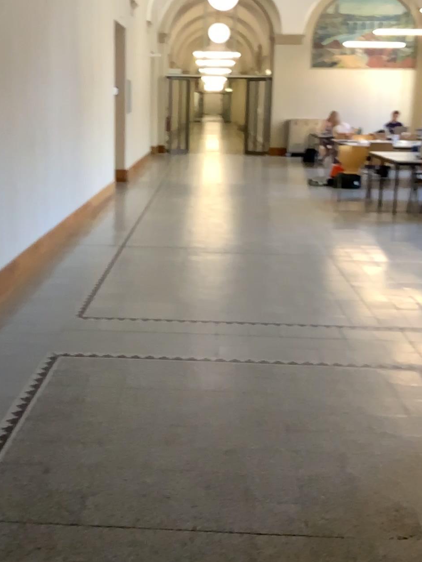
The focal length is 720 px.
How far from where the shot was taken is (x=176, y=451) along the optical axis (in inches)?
121

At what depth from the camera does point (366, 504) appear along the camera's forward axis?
2750 millimetres

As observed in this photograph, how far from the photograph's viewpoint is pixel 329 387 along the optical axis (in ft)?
12.5

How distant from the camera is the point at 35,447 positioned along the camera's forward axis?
3.05 m

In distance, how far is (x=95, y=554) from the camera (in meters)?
2.40

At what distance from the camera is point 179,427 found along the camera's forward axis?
10.8 feet

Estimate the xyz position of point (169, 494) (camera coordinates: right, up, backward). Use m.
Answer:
(-0.16, -0.80, -2.76)

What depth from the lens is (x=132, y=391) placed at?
3672 mm

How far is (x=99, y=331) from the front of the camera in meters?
4.54

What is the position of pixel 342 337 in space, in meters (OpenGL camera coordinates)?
(0.82, -0.35, -4.58)

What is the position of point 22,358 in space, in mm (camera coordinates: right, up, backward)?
(-1060, -433, -4041)

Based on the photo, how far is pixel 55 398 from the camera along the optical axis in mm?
3552
